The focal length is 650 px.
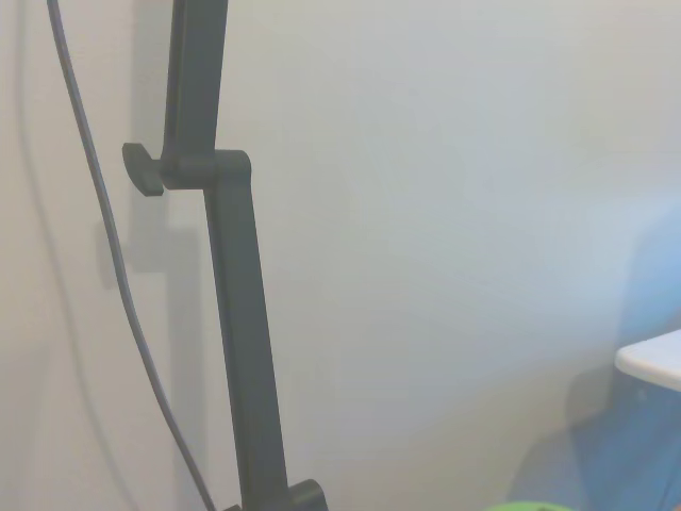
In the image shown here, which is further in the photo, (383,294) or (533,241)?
(533,241)

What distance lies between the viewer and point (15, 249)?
15.20 inches

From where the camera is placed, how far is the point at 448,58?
58.5 centimetres

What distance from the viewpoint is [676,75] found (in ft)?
2.920

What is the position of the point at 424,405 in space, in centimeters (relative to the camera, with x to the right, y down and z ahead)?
(8.7, 14.9, 66.6)

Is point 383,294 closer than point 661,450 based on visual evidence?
Yes

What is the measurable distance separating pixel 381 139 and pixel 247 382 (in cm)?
26.0

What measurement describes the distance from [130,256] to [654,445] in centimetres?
97.1

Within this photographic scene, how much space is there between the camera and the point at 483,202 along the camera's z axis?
2.172 ft

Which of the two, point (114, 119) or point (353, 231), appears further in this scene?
point (353, 231)

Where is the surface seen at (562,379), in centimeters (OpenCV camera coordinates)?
(28.7, 15.6, 84.6)

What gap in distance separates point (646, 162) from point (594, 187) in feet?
0.434

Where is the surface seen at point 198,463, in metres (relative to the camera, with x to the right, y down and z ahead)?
(-0.105, 0.155, 0.496)

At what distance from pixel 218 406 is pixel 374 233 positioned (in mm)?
194

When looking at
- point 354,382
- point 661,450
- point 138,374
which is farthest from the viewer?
point 661,450

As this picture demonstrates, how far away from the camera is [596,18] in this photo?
734 mm

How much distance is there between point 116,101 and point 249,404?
0.663ft

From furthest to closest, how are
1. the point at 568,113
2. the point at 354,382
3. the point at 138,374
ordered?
the point at 568,113 > the point at 354,382 > the point at 138,374

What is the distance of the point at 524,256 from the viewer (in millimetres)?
730

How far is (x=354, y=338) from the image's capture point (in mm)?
580

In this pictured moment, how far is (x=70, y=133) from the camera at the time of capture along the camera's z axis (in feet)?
1.290

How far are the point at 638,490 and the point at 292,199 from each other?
0.891 m

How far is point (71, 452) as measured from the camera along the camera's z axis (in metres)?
0.431
